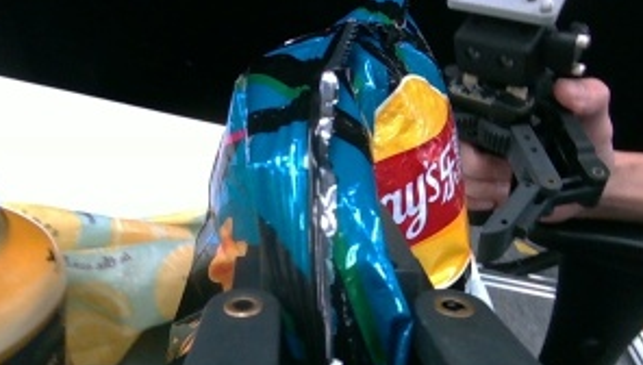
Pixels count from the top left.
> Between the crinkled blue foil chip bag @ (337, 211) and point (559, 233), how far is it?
~34.0 cm
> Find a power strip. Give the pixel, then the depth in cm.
power strip not visible
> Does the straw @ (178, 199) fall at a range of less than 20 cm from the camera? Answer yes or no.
no straw in view
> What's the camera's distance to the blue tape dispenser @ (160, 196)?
no blue tape dispenser in this image
